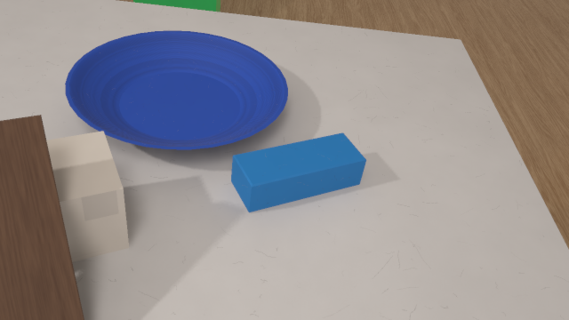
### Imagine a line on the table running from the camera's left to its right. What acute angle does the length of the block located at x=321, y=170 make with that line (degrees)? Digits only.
26

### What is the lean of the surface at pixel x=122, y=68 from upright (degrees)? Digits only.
57

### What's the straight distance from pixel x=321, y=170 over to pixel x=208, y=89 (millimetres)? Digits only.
145

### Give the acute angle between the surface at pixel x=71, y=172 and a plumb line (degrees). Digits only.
90

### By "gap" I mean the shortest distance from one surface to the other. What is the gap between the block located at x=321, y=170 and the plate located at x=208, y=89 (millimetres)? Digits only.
12

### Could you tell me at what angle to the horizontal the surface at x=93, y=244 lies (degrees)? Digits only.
90

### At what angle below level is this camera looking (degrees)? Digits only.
40

